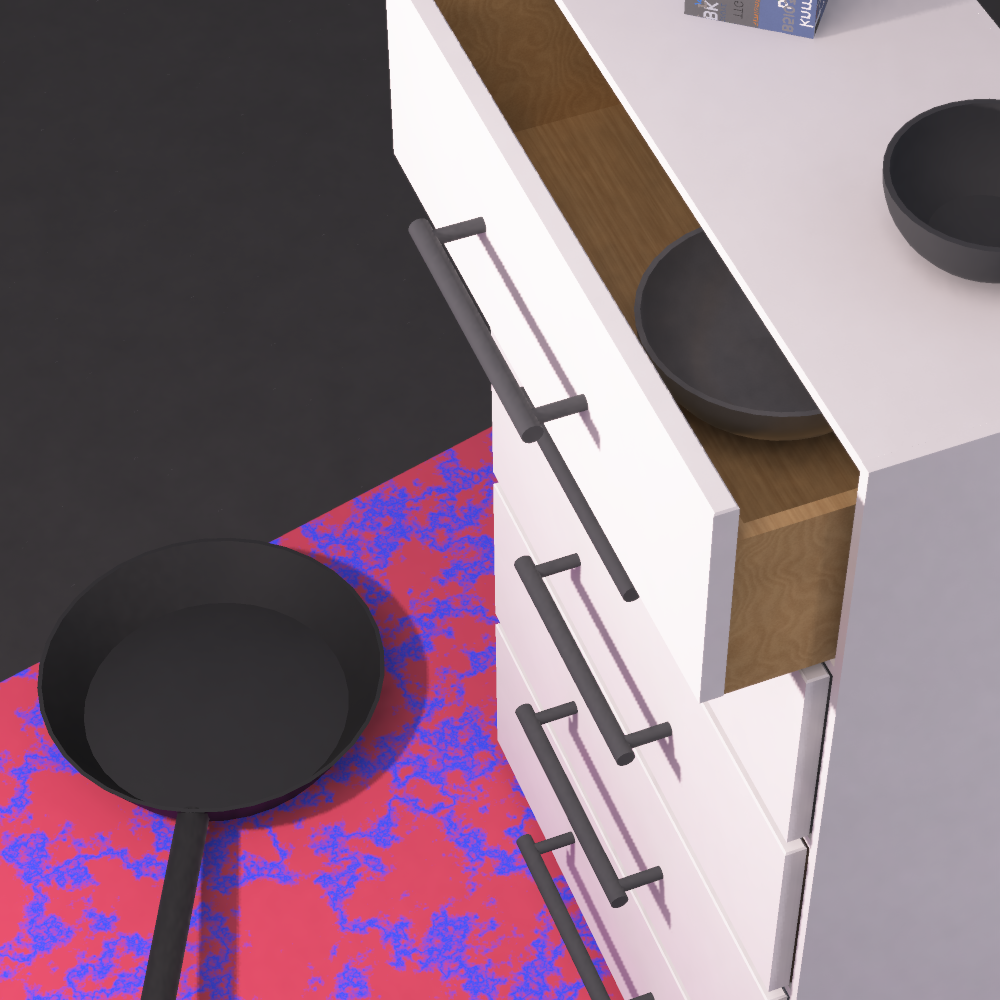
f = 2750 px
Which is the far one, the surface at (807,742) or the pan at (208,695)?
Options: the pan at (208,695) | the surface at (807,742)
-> the pan at (208,695)
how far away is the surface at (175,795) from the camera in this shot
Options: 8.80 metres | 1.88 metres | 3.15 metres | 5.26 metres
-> 1.88 metres
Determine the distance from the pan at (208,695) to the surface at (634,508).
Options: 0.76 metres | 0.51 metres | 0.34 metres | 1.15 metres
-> 0.76 metres
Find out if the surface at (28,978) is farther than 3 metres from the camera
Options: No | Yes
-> No
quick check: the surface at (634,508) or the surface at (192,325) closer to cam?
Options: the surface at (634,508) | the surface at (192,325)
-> the surface at (634,508)
